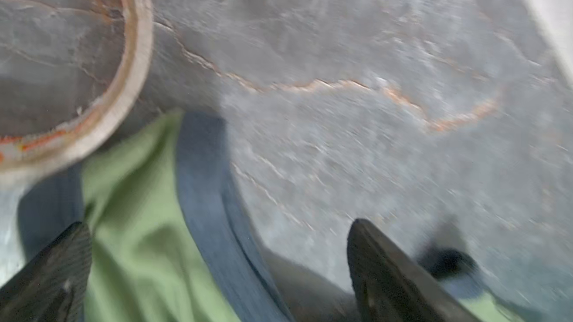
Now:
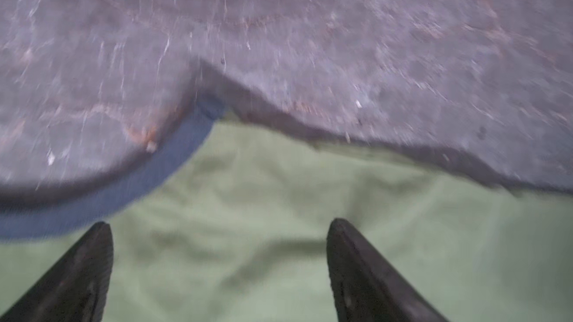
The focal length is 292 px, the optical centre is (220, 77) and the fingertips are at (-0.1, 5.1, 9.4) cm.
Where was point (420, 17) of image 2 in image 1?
[504, 212]
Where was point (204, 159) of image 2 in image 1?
out of view
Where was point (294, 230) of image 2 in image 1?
out of view
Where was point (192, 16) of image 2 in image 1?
[338, 211]
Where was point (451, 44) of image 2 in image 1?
[516, 236]
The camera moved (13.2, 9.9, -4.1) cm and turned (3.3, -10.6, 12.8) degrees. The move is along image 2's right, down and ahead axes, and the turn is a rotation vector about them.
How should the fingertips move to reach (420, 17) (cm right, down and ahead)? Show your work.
In image 1: (504, 212)
Lens distortion: small
With the camera's turn undone = (504, 212) rotated by (-3.3, 10.6, -12.8) degrees = (680, 178)
Disparity in x = 680 − 420 = 260 px
Pixels from centre = 680 − 220 = 460 px
Depth = (focal length × move right − pixels from centre × move ahead) / disparity = (292 × 13.2 − 460 × (-4.1)) / 260 = (3854.4 − (-1886)) / 260 = 5740.4 / 260 = 22.1 cm
Right of the camera ≈ 15.2 cm
Down from the camera ≈ -4.3 cm
From the fingertips = (right, down, depth) − fingertips = (15.2, -4.3, 22.1) − (-0.1, 5.1, 9.4) = (15.3, -9.4, 12.7) cm
Is that point where the fingertips would close? no
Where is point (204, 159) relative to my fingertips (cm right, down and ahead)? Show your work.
In image 1: out of view, so can't triangulate
Depth by eye ≈ 19.2 cm
Right of the camera ≈ -1.1 cm
Down from the camera ≈ 5.0 cm
From the fingertips = (right, down, depth) − fingertips = (-1.1, 5.0, 19.2) − (-0.1, 5.1, 9.4) = (-1.0, -0.1, 9.8) cm
Is that point where the fingertips would close? no
